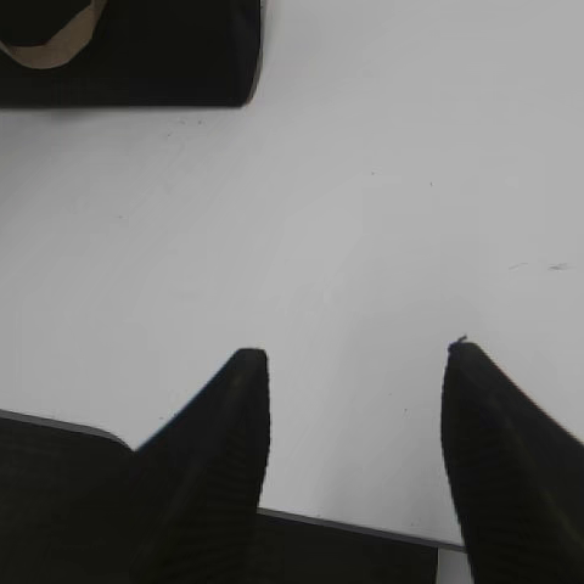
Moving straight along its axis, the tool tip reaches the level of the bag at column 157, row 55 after 34.6 centimetres.
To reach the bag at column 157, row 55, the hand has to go left.
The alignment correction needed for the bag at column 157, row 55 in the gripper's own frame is 13.4 centimetres left and 3.6 centimetres up.
